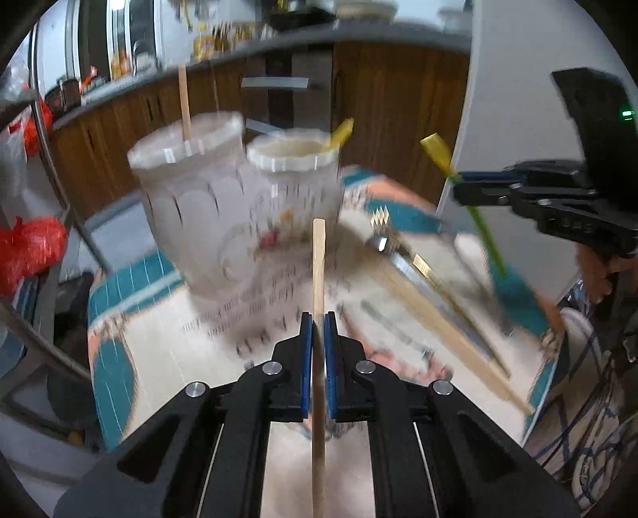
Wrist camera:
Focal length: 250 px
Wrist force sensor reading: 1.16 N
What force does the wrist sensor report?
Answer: The wrist sensor reports 1.16 N.
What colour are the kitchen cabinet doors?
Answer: Brown
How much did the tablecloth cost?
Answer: Can't tell from the photo
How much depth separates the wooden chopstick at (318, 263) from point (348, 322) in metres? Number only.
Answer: 0.036
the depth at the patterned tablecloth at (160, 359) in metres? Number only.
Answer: 0.155
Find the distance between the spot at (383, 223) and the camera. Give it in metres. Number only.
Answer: 0.268
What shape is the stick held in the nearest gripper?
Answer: It is long, thin and straight.
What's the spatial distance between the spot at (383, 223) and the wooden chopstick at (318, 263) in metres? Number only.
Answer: 0.147
